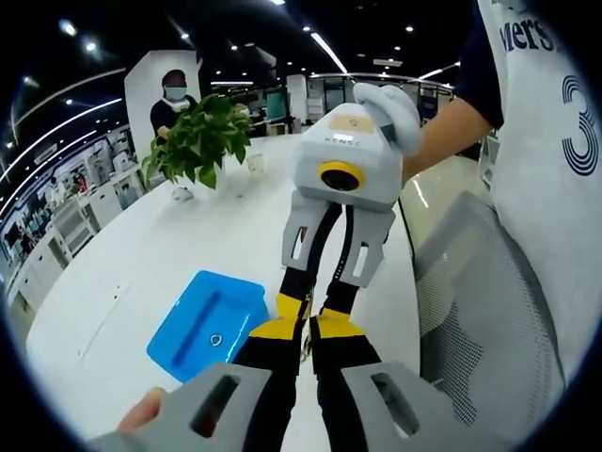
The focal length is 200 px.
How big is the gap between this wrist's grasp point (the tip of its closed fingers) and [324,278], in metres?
0.219

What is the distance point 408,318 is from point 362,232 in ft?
0.640

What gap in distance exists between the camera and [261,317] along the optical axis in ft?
0.853

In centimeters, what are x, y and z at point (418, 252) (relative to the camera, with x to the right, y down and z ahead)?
(21.8, 4.8, 33.8)

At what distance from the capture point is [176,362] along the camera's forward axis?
19.5cm

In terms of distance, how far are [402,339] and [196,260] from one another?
418 millimetres

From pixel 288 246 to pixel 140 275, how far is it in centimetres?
43.8

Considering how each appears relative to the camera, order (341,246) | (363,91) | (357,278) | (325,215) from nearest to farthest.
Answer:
1. (363,91)
2. (357,278)
3. (325,215)
4. (341,246)

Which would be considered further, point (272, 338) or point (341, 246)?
point (341, 246)

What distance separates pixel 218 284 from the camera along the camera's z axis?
290 millimetres

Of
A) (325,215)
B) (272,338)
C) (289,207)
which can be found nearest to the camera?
(272,338)

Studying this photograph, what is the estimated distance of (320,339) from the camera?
0.083 m

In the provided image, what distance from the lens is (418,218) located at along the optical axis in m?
1.838

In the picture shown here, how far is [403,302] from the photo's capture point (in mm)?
268

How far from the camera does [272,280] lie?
0.336 meters

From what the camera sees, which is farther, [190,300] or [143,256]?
[143,256]

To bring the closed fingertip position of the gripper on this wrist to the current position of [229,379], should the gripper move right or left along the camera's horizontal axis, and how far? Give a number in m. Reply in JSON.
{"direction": "left", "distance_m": 0.029}

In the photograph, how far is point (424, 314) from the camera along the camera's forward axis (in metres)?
0.271

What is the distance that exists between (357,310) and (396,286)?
3.20 inches

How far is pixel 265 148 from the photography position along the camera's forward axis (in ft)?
3.964

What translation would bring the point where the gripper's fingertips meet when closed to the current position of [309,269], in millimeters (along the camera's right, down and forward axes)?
(0, -26, 36)

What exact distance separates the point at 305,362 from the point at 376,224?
0.193 m

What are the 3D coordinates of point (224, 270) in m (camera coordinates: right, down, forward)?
(-0.158, 0.084, 0.360)

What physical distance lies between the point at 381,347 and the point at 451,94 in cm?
685.2

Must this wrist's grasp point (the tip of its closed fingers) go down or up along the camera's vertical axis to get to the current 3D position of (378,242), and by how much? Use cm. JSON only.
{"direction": "up", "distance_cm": 4.7}

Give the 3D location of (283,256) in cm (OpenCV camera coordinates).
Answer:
(-1.7, 2.3, 15.9)
